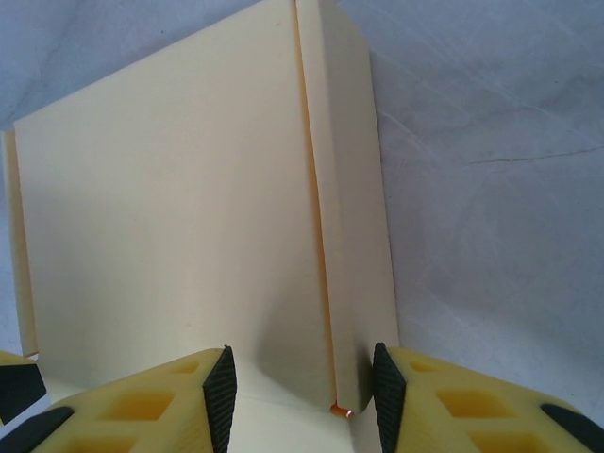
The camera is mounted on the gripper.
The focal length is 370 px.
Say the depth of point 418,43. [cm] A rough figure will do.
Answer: 11
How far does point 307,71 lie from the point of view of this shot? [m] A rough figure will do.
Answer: 0.09
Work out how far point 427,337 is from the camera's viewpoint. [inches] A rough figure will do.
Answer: 5
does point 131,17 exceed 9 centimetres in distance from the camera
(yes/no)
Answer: yes
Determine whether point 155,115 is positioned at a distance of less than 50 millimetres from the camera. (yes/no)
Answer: no
